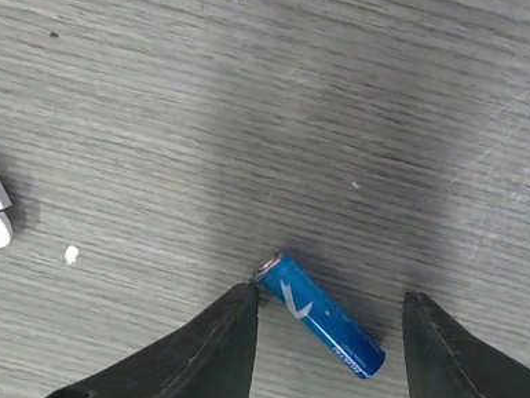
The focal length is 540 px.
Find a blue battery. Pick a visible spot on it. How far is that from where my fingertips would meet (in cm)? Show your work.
Where the fingertips would meet: pixel (327, 300), depth ≈ 14.9 cm
Blue battery: pixel (282, 276), depth ≈ 14.2 cm
Forward = object depth - fingertip depth = 14.2 - 14.9 = -0.7 cm
Right of the fingertips ≈ -1.2 cm
Down from the fingertips ≈ -0.7 cm
Total distance = √(forward² + right² + down²) = √((-0.7)² + (-1.2)² + (-0.7)²) = 1.6 cm
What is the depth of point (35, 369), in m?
0.163
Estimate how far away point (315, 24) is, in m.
0.128
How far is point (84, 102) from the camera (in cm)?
13.6
